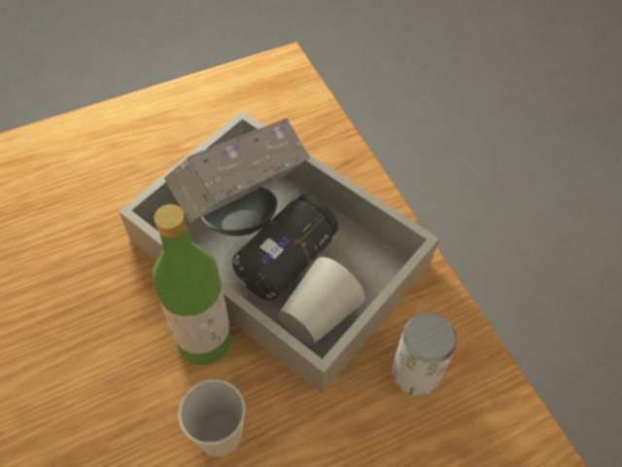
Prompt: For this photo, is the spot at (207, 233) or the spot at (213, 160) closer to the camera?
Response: the spot at (213, 160)

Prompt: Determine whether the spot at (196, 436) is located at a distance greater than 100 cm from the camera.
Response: no

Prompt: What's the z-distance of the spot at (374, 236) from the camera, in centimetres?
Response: roughly 101.8 cm

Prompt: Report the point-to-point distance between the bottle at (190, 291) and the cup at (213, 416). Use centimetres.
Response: roughly 21.0 cm

